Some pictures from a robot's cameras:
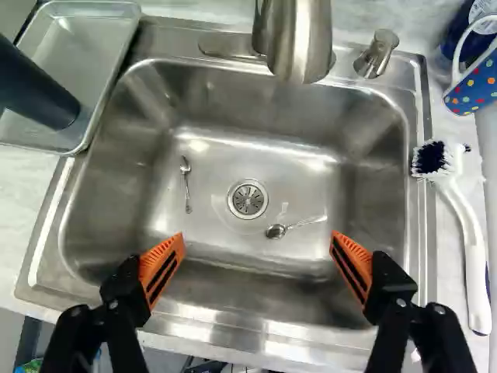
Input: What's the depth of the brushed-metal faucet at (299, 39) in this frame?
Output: 0.132 meters.
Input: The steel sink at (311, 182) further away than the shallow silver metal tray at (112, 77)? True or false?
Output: True.
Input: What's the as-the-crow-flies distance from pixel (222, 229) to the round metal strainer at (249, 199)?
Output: 0.108 meters.
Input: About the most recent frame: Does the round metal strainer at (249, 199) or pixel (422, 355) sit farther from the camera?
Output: The round metal strainer at (249, 199).
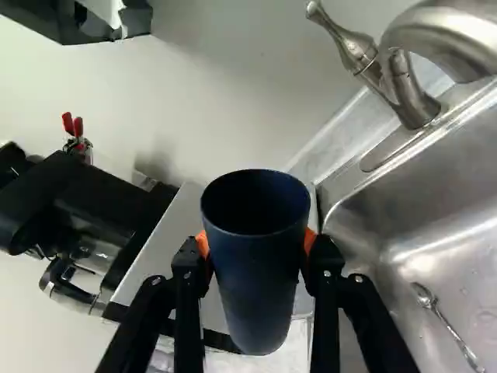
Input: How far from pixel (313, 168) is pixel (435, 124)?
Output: 0.265 meters.
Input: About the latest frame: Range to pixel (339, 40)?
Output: 0.263 meters.
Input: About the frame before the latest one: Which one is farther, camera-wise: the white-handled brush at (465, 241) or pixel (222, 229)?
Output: Pixel (222, 229).
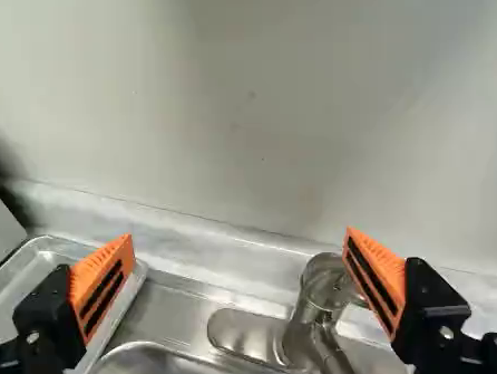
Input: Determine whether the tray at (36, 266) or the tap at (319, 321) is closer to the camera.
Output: The tap.
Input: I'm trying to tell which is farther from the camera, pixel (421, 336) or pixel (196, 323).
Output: Pixel (196, 323).
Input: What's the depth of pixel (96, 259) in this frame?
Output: 0.142 meters.
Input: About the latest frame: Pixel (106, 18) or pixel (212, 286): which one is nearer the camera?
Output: Pixel (106, 18).
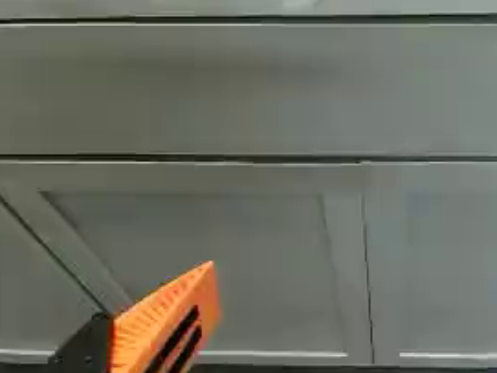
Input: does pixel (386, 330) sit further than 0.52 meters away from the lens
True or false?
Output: True.
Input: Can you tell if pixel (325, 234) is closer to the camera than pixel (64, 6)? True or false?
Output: False.
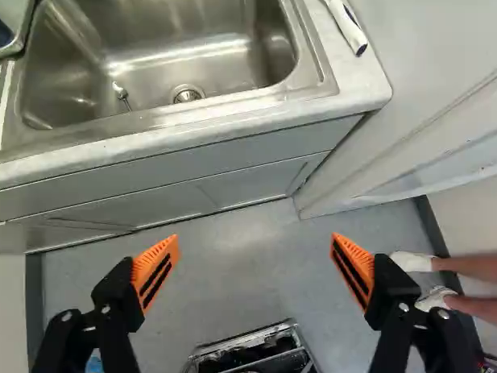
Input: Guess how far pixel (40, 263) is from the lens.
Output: 1.114 meters.
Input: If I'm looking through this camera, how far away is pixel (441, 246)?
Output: 1.031 meters.
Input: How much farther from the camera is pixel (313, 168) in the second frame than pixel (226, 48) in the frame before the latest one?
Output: 0.110 meters.
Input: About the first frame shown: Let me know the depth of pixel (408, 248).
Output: 0.279 meters.
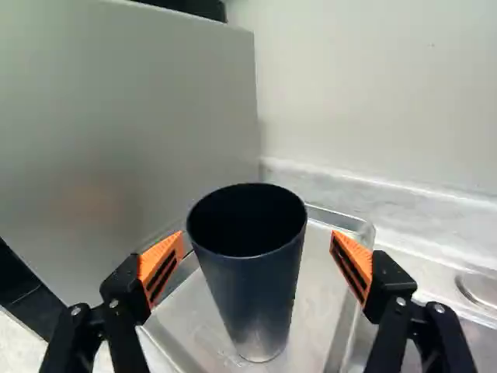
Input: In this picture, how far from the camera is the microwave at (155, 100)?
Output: 0.192 meters.
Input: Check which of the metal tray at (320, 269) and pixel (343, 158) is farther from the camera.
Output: Pixel (343, 158).
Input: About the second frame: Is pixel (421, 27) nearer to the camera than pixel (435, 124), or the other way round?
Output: Pixel (421, 27).
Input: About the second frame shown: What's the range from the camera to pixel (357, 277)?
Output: 0.120 meters.
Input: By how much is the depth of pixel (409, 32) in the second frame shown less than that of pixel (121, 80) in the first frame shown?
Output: 0.203 meters.
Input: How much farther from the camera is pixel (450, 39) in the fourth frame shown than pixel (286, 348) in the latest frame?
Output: 0.141 meters.
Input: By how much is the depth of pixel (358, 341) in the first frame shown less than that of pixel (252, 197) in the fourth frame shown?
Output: 0.306 meters.
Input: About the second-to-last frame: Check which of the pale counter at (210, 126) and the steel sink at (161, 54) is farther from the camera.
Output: The steel sink.
